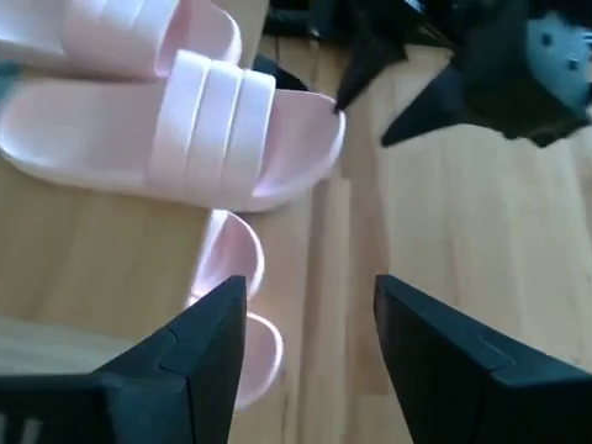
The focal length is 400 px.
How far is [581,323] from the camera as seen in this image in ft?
1.381

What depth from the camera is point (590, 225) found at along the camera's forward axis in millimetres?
467

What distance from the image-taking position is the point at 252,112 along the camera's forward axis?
0.853 ft

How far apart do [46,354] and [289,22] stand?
497mm

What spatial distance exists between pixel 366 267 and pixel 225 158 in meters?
0.236

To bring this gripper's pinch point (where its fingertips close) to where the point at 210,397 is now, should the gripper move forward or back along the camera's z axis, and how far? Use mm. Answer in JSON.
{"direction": "back", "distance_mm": 41}

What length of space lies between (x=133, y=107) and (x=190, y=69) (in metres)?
0.080

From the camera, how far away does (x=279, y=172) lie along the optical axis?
0.283m

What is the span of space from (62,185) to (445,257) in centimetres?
37.7

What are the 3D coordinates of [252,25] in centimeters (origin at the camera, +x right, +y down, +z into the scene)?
(-4.1, -18.1, 36.5)

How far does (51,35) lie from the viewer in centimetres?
32.2

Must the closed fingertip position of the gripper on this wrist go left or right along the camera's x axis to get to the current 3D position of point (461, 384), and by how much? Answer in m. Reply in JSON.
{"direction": "right", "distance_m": 0.022}

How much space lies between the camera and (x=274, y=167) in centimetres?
28.5

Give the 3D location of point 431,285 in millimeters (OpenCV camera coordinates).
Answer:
(143, 67, 430)

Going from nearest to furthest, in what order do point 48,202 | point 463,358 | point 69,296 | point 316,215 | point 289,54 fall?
point 463,358, point 69,296, point 48,202, point 316,215, point 289,54

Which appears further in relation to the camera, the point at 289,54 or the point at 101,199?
the point at 289,54

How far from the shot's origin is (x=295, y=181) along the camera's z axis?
10.88 inches

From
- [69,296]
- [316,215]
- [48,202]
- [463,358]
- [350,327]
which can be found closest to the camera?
[463,358]

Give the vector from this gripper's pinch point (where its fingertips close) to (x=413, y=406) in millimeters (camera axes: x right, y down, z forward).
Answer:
(19, 20, -26)

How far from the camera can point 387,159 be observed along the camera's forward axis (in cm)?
49.1

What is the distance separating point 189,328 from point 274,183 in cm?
21.0

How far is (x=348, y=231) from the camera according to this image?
0.450 metres

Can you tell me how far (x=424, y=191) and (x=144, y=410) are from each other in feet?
1.532

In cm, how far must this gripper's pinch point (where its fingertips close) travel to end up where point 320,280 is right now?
32.1

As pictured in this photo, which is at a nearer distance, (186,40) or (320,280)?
(186,40)

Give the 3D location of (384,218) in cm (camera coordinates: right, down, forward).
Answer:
(10.0, -0.3, 45.9)
